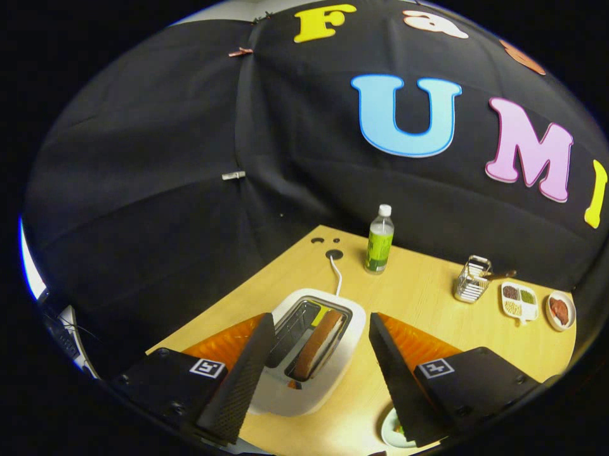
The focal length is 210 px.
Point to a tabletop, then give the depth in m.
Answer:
(423, 297), 0.432 m

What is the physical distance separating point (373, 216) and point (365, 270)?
0.244 meters

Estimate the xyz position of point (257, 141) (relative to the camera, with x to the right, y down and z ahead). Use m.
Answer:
(-0.205, -0.413, 0.785)

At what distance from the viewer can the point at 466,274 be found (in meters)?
0.386

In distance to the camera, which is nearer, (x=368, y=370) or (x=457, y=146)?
(x=368, y=370)

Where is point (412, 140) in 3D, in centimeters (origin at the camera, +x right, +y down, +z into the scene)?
(30.5, -30.2, 49.9)

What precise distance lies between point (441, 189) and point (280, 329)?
59.5 centimetres

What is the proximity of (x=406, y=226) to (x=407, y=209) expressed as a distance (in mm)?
71

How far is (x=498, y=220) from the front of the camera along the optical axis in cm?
42.8

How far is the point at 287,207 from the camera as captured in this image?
89.6cm

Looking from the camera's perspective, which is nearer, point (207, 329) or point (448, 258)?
point (207, 329)

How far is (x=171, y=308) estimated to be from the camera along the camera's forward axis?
2.198ft

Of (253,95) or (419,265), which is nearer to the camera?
(419,265)

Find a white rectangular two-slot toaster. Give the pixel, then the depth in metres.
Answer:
[347,342], 0.204 metres

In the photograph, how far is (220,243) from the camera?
825mm

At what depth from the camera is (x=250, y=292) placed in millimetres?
506

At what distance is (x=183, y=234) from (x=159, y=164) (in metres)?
0.310

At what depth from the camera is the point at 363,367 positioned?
29.0 centimetres

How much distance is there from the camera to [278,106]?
0.682m
